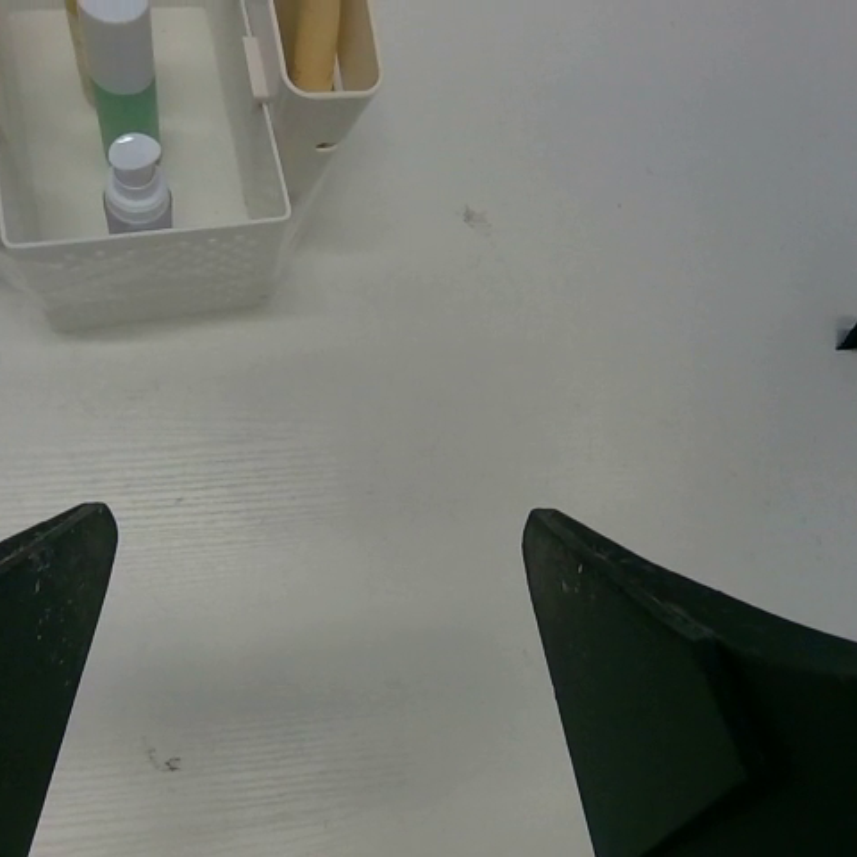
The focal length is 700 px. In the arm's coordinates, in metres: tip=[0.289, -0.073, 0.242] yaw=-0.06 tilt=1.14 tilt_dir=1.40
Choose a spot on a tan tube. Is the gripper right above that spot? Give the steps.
Tan tube: at (313, 31)
Where the gripper would land: (236, 575)
Error right in the picture ≈ 0.014 m
Error up in the picture ≈ 0.223 m
Picture right, in the arm's axes = (cos(yaw), sin(yaw)) = (cos(-0.06), sin(-0.06)) = (0.998, -0.060)
Picture up, in the arm's axes = (-sin(yaw), cos(yaw)) = (0.060, 0.998)
Move = error right × picture right + error up × picture up = 0.014 × (0.998, -0.060) + 0.223 × (0.060, 0.998) = (0.027, 0.222) m
New position = tip + move = (0.289, -0.073) + (0.027, 0.222) = (0.316, 0.149) m
Distance to move = √(0.027² + 0.222²) = 0.224 m
Lined up (within 0.02 m)? 0.224 ≥ 0.02, so no
